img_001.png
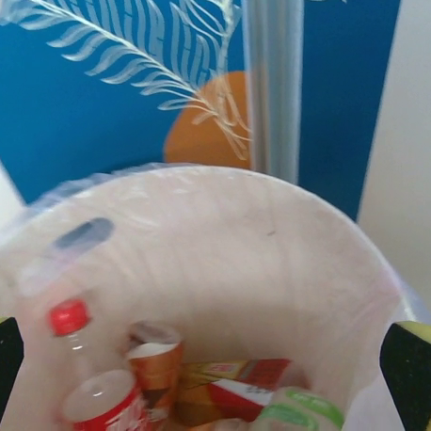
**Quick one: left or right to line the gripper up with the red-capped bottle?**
left

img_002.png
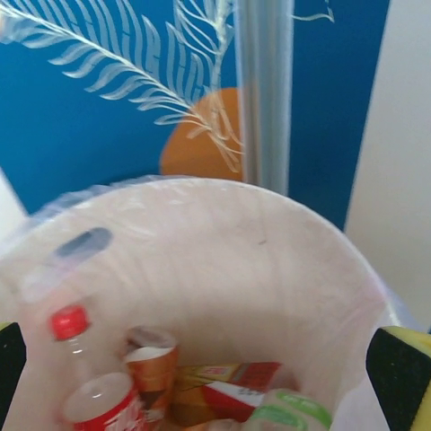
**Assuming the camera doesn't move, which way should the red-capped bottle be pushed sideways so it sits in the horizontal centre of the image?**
right

